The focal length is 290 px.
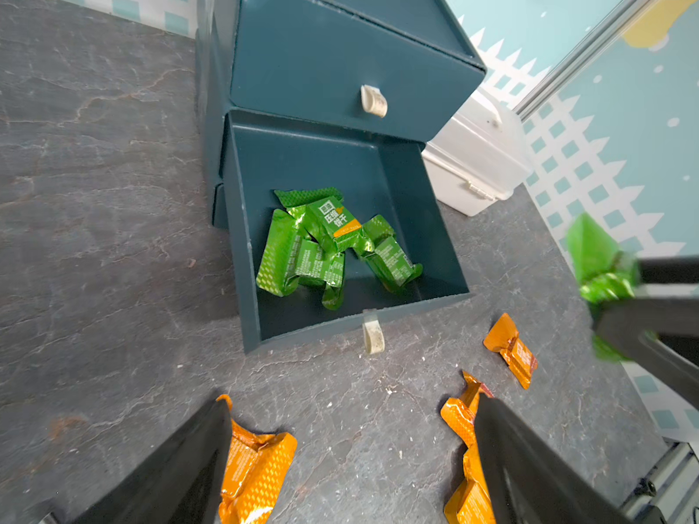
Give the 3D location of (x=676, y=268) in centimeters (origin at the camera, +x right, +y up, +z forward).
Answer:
(17.3, -0.3, 15.5)

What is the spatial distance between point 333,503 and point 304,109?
30.4 centimetres

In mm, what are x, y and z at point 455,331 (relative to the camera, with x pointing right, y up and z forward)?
(145, -89, 405)

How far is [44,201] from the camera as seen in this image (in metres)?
0.25

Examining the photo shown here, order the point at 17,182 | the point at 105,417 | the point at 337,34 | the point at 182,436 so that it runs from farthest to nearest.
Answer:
the point at 17,182 → the point at 105,417 → the point at 337,34 → the point at 182,436

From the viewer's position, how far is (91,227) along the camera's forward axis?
0.860 ft

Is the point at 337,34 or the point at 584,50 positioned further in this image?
the point at 584,50

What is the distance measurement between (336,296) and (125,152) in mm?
268

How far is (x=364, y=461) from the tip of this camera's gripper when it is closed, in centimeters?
22.7

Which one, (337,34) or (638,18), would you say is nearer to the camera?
(337,34)

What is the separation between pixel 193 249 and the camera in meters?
0.29

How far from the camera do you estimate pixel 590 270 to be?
0.13 metres

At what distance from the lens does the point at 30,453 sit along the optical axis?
194mm

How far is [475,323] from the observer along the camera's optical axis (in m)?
0.43

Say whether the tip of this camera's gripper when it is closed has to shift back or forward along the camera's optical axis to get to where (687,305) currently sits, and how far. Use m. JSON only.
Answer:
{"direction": "forward", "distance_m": 0.022}

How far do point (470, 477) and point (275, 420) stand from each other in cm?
21.3

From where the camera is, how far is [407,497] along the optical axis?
11.26 inches

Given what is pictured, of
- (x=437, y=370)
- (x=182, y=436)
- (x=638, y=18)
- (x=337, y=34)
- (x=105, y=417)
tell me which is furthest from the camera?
(x=638, y=18)

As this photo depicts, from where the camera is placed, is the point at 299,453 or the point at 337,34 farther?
the point at 299,453

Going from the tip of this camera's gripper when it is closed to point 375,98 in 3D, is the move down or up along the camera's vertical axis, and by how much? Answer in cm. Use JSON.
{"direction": "up", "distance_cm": 15.4}

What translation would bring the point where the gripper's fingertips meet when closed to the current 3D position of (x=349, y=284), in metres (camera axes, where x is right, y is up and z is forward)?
(0.001, 0.029, 0.174)

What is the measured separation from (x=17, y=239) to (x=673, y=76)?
0.97m

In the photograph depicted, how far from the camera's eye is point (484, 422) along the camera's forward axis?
9.1 centimetres

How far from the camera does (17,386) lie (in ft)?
0.67

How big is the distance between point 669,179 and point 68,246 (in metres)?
0.91

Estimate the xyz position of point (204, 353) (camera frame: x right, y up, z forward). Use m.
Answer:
(-0.128, -0.076, 0.261)

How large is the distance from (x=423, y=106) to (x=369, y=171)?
10.1 cm
